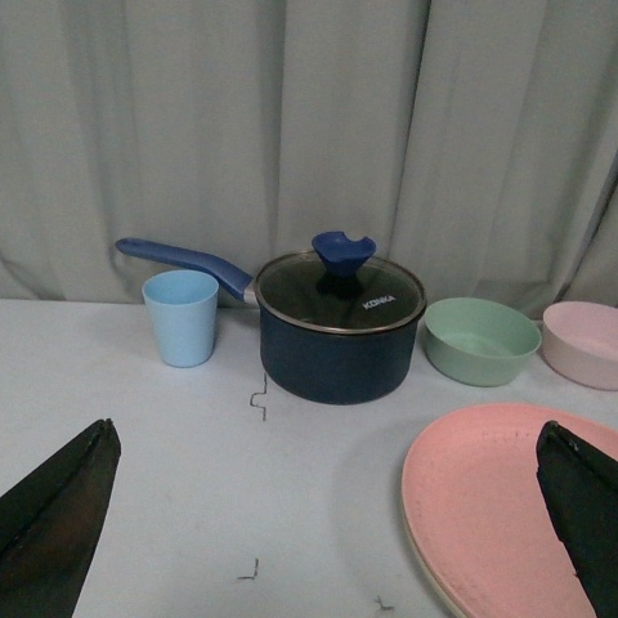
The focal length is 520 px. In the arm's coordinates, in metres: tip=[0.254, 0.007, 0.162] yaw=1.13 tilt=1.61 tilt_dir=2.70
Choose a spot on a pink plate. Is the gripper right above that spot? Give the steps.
Pink plate: at (489, 547)
Going straight down, the gripper lands: below the image
Error right in the image ≈ 0.156 m
Error up in the image ≈ 0.162 m
Image right, in the arm's axes = (cos(yaw), sin(yaw)) = (cos(1.13), sin(1.13)) = (0.427, 0.904)
Image up, in the arm's axes = (-sin(yaw), cos(yaw)) = (-0.904, 0.427)
Move = error right * image right + error up * image up = 0.156 * (0.427, 0.904) + 0.162 * (-0.904, 0.427) = (-0.080, 0.210) m
Target = tip + move = (0.254, 0.007) + (-0.080, 0.210) = (0.174, 0.217) m
Length of the move = sqrt((-0.080)^2 + 0.210^2) = 0.225 m
Lined up (within 0.02 m)? 0.225 >= 0.02, so no
